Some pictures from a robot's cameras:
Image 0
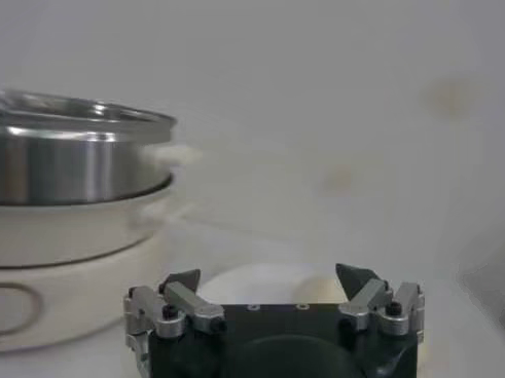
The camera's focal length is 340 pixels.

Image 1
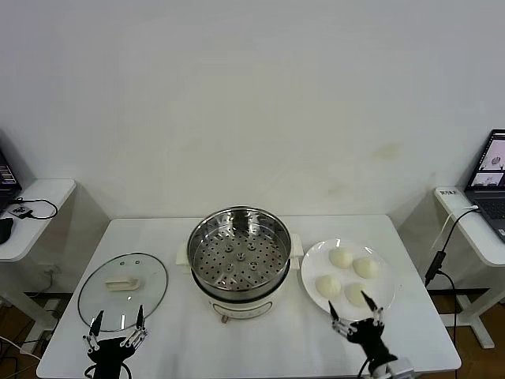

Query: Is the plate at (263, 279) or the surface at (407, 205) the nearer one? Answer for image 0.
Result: plate at (263, 279)
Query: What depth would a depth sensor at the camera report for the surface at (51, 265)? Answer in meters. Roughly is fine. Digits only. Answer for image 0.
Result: 0.30
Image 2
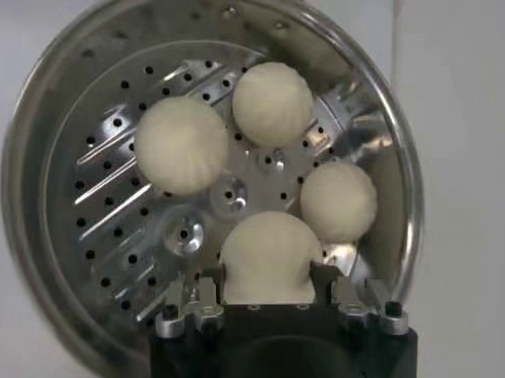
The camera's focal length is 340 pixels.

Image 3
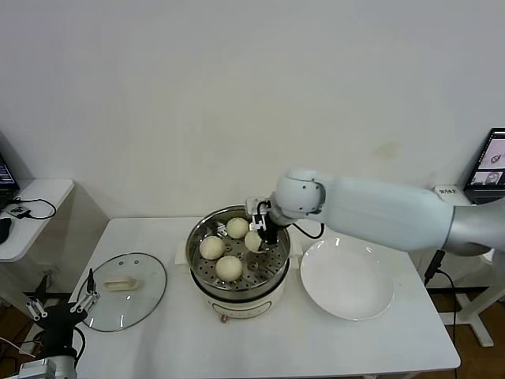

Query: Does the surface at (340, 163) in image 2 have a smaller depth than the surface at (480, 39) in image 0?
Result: yes
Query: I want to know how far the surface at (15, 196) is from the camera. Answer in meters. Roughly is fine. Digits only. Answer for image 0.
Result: 0.26
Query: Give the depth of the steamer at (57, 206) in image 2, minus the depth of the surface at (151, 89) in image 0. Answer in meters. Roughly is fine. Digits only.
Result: -0.41
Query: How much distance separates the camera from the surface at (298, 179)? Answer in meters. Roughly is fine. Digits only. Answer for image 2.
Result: 0.32
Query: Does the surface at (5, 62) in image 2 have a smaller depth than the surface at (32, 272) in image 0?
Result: no
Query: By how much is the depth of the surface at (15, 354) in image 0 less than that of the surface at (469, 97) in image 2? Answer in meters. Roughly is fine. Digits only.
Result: 0.18
